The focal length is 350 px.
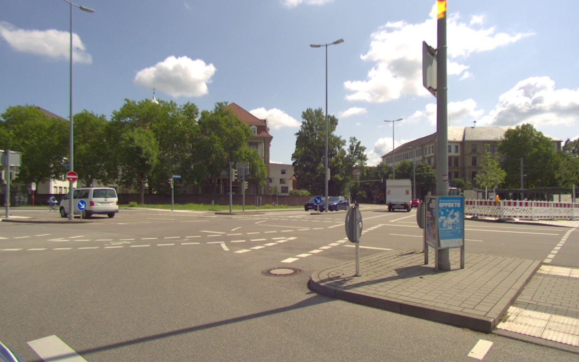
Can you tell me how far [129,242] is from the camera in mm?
11942

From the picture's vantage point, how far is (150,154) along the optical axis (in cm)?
4795

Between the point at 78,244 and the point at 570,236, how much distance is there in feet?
52.5

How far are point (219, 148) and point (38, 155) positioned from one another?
29938mm

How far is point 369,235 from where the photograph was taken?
1251 centimetres

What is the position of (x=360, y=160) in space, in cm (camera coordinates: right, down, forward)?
(1598, -444, 7932)

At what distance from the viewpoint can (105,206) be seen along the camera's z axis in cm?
2227

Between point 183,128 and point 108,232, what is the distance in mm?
57573

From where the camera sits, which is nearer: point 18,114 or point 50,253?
point 50,253

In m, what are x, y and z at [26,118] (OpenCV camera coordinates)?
(-47.63, -11.04, 66.06)

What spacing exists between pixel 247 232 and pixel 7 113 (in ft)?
234

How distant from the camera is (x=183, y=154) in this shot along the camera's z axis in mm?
70056

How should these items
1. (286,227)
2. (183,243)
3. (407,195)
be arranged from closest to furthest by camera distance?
(183,243) → (286,227) → (407,195)

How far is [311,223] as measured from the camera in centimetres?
1842

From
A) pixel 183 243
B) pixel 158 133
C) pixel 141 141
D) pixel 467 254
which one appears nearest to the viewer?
pixel 467 254

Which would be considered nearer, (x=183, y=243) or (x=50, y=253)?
(x=50, y=253)

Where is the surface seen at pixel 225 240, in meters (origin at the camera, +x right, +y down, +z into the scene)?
(-2.19, 1.97, 12.11)

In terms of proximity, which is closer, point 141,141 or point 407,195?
point 407,195

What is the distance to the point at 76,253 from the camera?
9648 mm

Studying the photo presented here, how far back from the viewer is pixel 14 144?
62.5 meters

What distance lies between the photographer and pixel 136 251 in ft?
32.3

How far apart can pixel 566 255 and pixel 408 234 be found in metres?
5.37

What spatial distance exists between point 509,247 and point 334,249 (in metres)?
4.67
